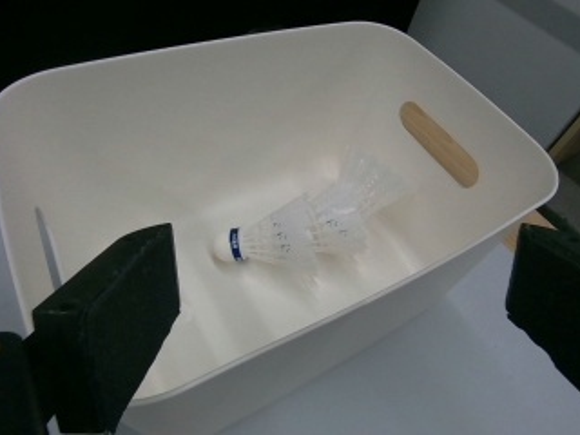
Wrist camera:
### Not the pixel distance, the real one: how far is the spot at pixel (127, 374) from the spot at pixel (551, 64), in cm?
around 144.4 cm

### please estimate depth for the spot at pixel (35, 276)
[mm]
around 156 mm

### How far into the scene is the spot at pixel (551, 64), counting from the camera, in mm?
around 1150 mm

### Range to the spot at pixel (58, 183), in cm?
around 23.5 cm

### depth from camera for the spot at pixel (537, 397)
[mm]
around 278 mm

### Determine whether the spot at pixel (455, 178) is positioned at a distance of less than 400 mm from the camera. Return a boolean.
true

